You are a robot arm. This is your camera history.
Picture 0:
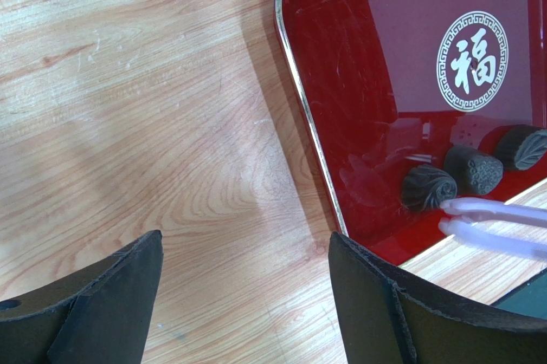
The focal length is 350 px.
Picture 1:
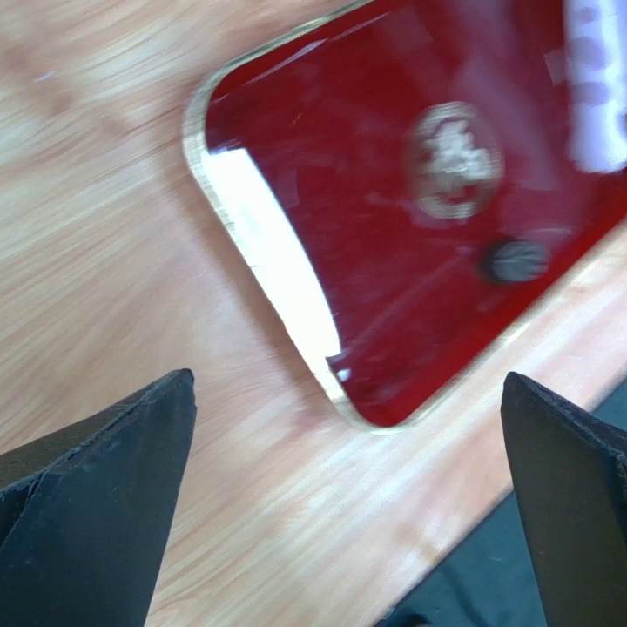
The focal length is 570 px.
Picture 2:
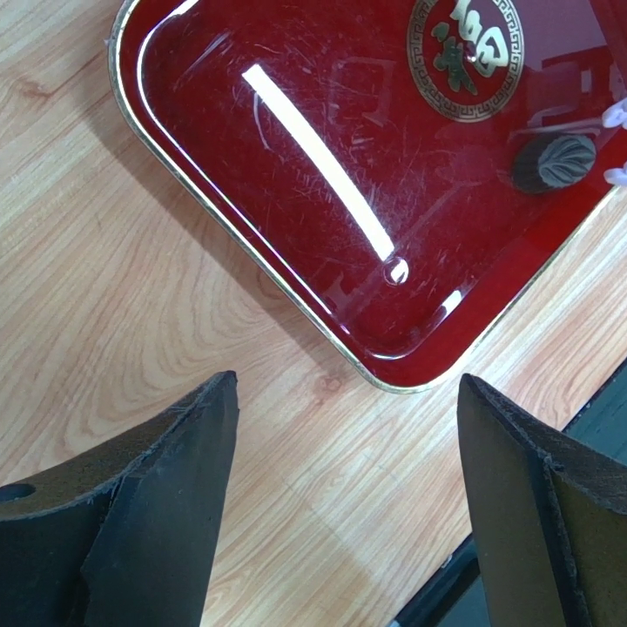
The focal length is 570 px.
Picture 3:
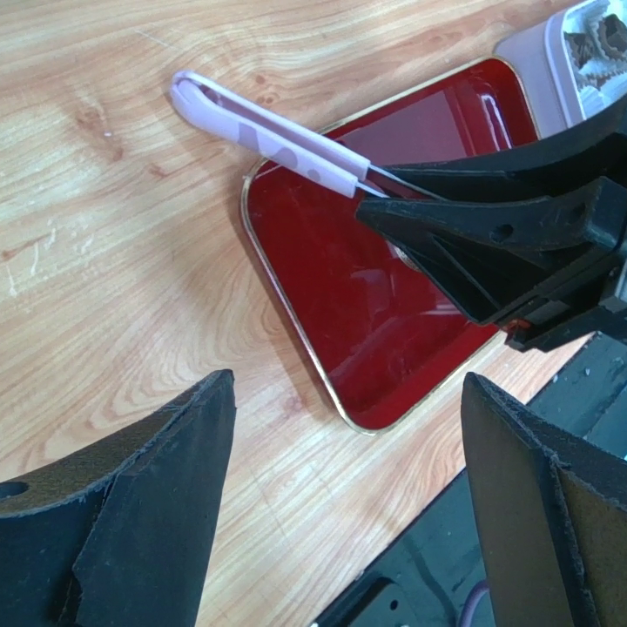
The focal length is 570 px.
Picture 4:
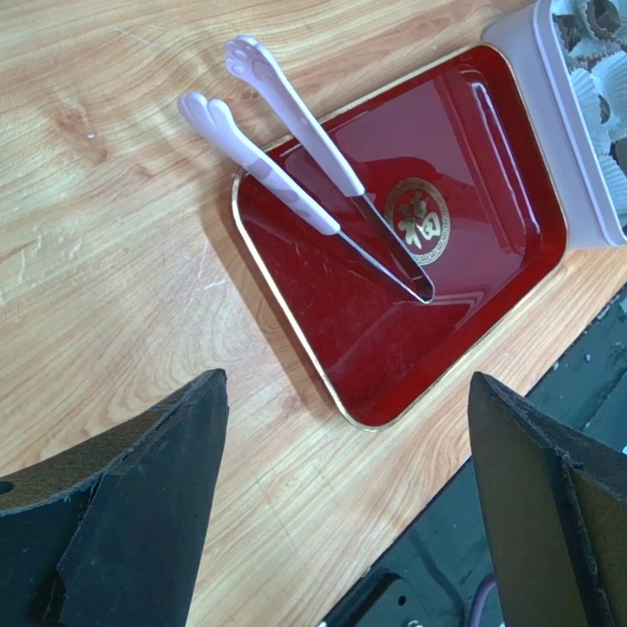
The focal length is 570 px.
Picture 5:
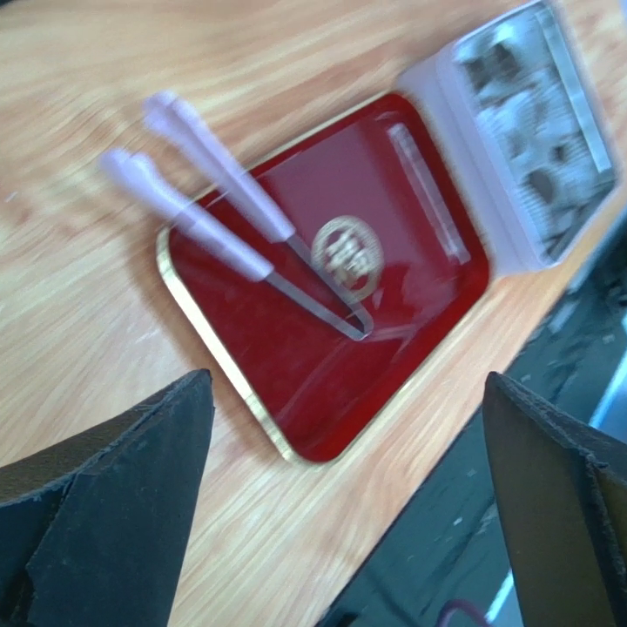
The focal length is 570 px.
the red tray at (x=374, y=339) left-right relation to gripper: Right.
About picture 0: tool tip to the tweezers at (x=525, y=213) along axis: 7.4 centimetres.
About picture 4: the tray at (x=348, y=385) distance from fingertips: 18.2 centimetres.
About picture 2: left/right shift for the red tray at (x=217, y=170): Left: 4.5 centimetres.
